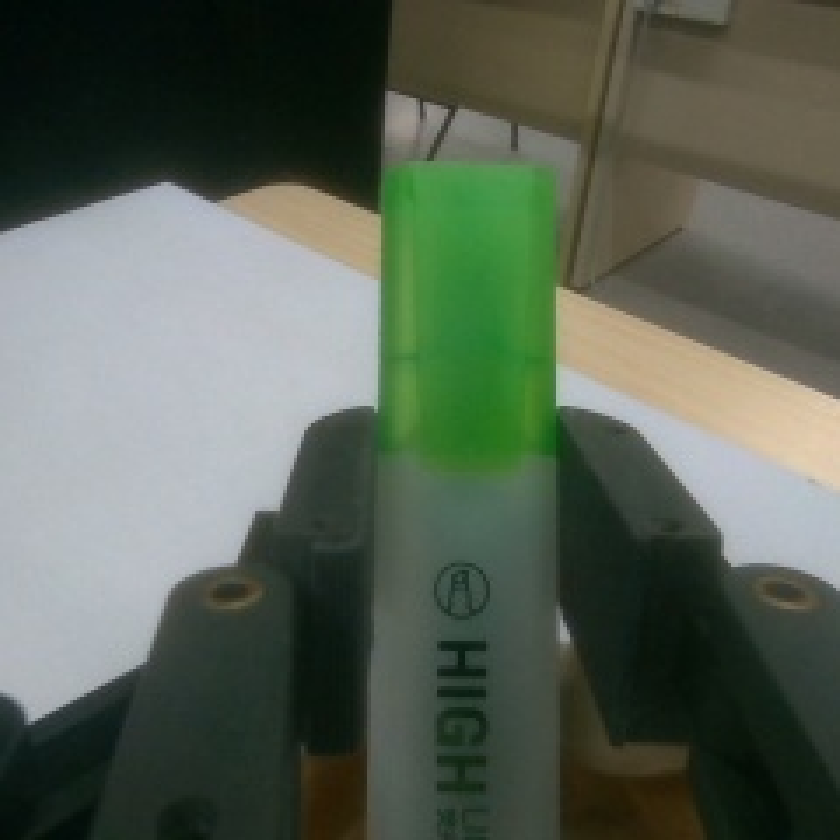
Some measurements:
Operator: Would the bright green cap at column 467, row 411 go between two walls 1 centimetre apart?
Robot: No
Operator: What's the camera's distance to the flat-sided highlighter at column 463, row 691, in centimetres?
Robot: Roughly 8 centimetres
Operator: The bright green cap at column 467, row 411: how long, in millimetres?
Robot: Roughly 38 millimetres
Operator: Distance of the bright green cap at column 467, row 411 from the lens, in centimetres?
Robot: Roughly 9 centimetres
